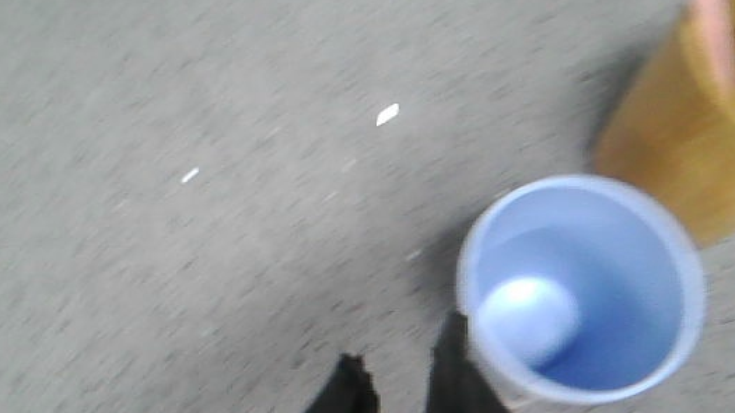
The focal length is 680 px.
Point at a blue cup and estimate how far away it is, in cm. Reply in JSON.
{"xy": [581, 286], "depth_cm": 31.3}
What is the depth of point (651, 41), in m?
0.37
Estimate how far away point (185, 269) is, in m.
0.34
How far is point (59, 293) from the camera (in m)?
0.34
